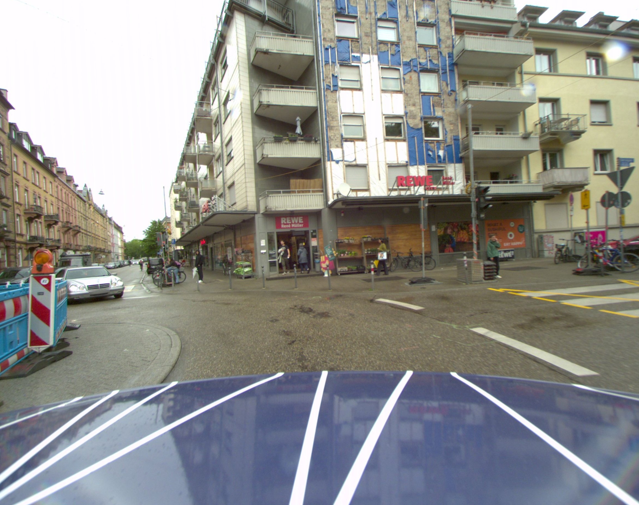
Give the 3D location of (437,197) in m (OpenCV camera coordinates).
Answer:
(6.70, -3.12, 13.97)

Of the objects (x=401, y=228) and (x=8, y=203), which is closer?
(x=401, y=228)

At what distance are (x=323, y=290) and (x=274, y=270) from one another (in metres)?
4.78

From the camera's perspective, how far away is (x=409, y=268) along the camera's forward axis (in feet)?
39.7

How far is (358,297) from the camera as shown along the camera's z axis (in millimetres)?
8110

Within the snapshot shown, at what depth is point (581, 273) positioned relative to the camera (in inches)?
341

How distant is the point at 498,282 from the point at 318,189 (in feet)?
29.3

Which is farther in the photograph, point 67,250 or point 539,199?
point 67,250

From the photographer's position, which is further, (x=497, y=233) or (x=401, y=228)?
(x=497, y=233)

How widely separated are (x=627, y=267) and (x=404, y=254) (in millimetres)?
8011

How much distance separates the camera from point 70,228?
42.4 m

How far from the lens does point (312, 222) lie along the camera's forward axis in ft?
45.7

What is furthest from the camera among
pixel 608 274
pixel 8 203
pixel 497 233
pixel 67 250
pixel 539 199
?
pixel 67 250

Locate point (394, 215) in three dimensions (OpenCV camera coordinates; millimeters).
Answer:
(4097, -2029, 13511)

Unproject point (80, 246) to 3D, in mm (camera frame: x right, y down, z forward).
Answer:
(-45123, -1185, 48608)

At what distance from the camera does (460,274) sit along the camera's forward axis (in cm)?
875

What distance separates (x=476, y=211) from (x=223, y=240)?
17.1 m

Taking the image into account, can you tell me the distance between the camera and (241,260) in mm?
16057

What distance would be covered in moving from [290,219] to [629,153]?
75.1 feet

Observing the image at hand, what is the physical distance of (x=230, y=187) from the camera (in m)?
15.8

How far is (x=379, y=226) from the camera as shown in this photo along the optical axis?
1335cm

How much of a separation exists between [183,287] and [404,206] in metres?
12.5

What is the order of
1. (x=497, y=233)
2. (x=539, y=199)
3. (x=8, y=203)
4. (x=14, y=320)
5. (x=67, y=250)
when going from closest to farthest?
(x=14, y=320), (x=539, y=199), (x=497, y=233), (x=8, y=203), (x=67, y=250)
